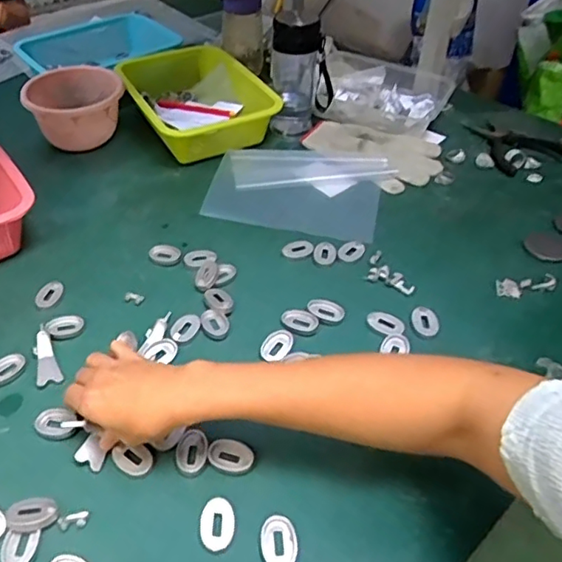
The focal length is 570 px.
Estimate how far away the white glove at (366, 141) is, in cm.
85.1
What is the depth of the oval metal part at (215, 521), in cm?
43.7
